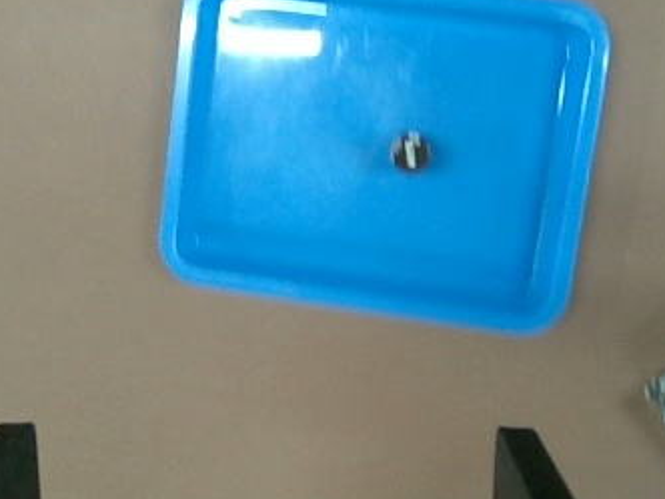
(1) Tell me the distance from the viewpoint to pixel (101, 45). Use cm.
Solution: 63.7 centimeters
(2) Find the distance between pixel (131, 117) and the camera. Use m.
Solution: 0.648 meters
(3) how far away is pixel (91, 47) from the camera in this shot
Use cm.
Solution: 63.8 centimeters
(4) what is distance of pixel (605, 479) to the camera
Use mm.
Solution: 682 millimeters
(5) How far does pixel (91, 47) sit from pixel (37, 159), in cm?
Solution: 10.8 centimeters
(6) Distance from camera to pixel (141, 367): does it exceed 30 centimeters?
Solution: yes
